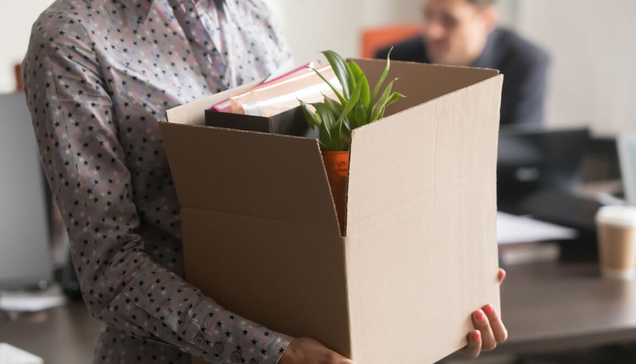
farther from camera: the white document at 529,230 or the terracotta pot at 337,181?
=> The white document
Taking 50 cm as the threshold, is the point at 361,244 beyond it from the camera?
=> Yes
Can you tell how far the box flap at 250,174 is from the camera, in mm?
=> 1006 mm
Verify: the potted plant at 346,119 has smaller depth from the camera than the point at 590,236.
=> Yes
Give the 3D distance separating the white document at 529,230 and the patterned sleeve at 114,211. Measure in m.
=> 1.143 m
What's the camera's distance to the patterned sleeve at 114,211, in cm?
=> 108.6 cm
